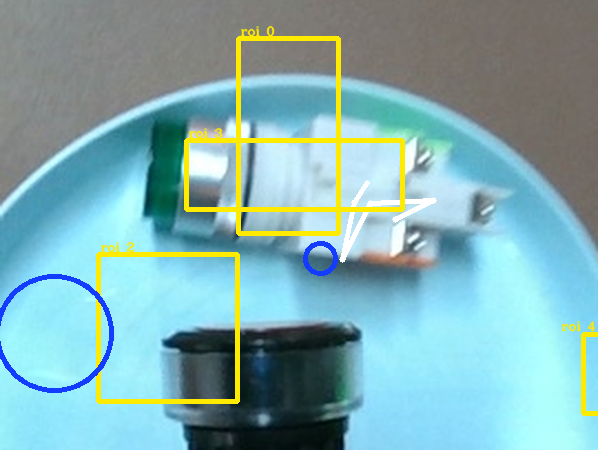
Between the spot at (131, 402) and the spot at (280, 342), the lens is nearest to the spot at (280, 342).
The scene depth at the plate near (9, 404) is 209 mm.
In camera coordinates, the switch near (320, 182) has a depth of 190 mm.
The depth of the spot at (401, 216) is 193 mm.
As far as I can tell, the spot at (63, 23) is 215 mm from the camera.
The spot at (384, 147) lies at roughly 192 mm from the camera.
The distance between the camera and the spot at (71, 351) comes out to 212 mm.
